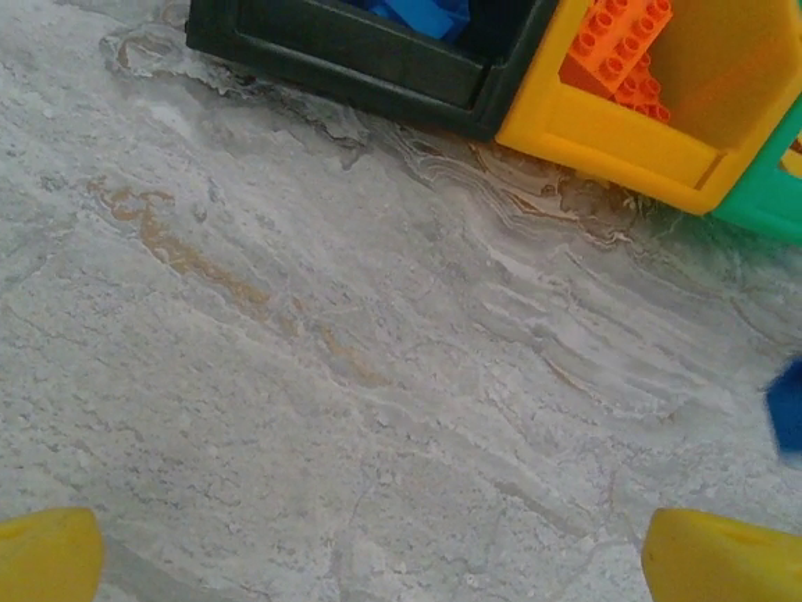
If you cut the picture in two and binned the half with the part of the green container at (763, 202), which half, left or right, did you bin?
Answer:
Right
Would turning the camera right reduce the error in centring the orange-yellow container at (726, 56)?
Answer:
Yes
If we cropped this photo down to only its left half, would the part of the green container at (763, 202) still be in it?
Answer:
No
